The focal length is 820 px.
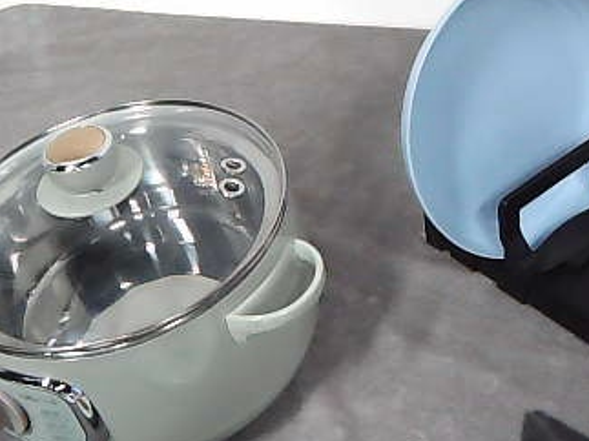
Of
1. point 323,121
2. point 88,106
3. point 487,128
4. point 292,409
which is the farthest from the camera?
point 88,106

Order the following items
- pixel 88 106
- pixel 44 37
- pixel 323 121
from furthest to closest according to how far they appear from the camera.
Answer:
pixel 44 37
pixel 88 106
pixel 323 121

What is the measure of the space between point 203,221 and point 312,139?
0.204m

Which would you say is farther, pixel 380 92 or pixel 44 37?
pixel 44 37

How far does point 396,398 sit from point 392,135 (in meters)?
0.289

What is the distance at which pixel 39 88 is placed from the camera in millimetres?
948

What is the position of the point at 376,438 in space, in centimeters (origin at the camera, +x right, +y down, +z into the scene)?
(5.3, 14.1, 53.6)

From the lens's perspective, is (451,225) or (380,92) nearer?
(451,225)

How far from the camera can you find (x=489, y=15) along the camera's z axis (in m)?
0.573

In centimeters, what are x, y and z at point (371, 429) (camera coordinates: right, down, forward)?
(5.0, 13.6, 54.1)

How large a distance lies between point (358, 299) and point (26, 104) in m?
0.504

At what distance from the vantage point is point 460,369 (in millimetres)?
567

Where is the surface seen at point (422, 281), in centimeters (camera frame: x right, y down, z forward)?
(9.5, 4.6, 63.1)

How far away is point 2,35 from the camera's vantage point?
42.15 inches

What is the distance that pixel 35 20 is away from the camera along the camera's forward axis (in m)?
1.086

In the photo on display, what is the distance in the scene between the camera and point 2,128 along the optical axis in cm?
89.9

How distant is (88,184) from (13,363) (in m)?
0.115

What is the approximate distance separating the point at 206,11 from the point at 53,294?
20.48 inches

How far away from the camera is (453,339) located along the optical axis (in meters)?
0.585

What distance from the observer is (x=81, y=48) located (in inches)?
39.54

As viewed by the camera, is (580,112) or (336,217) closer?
(580,112)

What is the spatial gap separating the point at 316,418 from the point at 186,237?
6.79 inches

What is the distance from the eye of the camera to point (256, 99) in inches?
33.52
